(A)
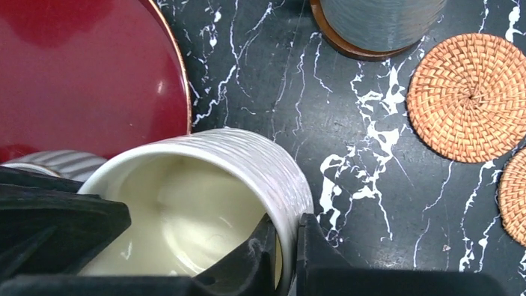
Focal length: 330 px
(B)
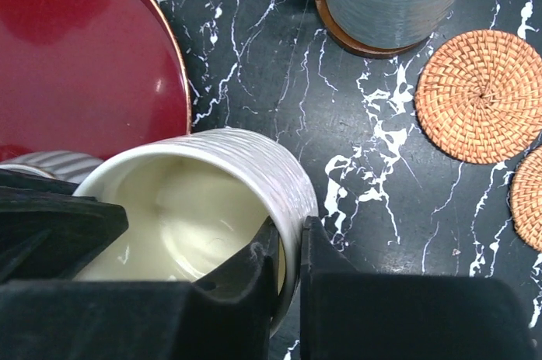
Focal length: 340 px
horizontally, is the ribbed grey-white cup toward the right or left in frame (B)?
Left
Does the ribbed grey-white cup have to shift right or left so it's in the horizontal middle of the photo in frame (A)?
Right
